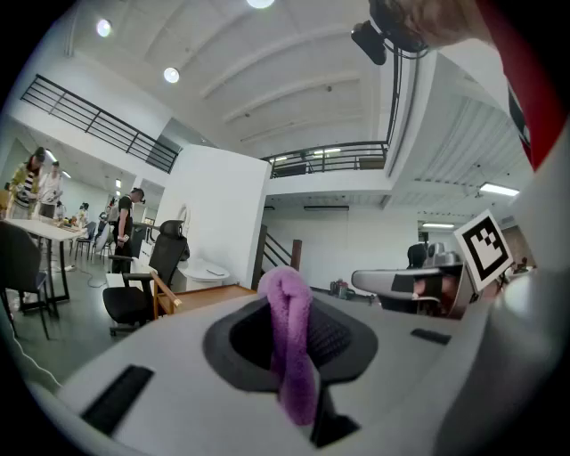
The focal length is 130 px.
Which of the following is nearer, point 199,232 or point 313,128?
point 199,232

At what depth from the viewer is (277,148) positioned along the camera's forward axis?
5.802 meters

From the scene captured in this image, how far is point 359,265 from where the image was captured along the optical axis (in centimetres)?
320.1

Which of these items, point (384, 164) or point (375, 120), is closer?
point (384, 164)

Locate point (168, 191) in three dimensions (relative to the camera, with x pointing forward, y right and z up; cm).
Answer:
(280.3, -307.3, 94.7)

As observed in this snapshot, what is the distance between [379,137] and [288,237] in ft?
14.025

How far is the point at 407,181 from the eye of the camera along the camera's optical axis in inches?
69.00

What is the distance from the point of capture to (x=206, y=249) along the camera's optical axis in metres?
1.567

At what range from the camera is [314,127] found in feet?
14.515

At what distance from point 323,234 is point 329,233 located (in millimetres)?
152

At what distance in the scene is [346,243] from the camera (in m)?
3.434

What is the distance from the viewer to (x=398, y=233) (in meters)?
2.943

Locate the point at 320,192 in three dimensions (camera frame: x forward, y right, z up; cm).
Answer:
(269.7, 71.0, 71.3)

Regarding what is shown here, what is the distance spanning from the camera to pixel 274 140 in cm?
534.4

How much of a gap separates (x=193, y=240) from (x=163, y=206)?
219.9 centimetres

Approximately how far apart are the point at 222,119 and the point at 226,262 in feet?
20.021

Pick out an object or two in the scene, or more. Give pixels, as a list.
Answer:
- cloth (290, 344)

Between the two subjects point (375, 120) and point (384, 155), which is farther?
point (375, 120)
